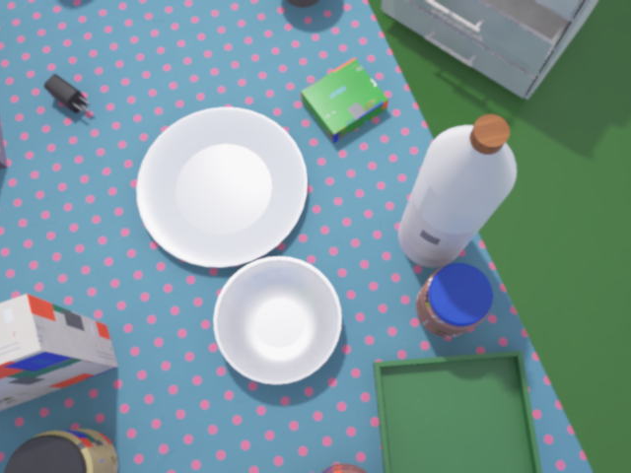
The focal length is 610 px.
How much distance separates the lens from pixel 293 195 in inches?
31.83

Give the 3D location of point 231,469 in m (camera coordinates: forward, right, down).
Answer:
(0.728, -0.101, 0.280)

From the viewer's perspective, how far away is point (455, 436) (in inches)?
28.73

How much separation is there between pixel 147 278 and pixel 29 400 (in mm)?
205

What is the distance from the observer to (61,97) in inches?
32.81

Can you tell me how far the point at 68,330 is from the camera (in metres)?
0.644

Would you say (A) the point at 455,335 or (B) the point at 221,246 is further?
(B) the point at 221,246

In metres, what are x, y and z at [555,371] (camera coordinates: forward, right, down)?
(1.510, 0.602, 0.340)

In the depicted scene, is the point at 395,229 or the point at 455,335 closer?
the point at 455,335

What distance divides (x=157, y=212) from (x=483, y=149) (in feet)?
1.519

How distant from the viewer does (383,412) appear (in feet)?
2.374

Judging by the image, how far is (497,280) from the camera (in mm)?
785

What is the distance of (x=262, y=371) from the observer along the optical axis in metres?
0.737

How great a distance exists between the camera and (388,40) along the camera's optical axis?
1.788 m

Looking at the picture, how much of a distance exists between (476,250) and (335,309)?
0.208 m

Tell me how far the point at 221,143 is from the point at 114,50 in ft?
0.735
